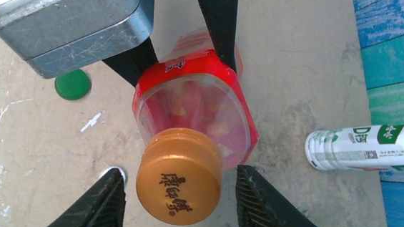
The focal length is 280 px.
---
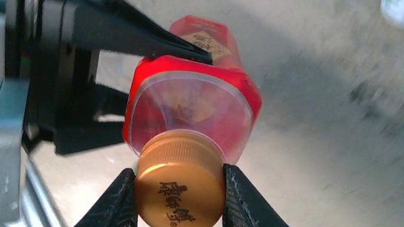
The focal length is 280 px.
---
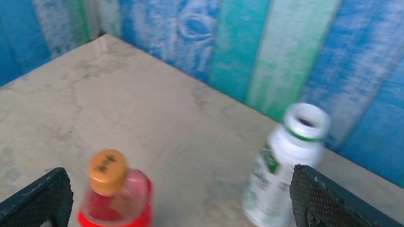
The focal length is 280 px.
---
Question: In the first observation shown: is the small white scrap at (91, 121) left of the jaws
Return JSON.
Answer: {"value": true}

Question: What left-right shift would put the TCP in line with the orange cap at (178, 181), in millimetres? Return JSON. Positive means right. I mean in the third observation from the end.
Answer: {"right_mm": -1}

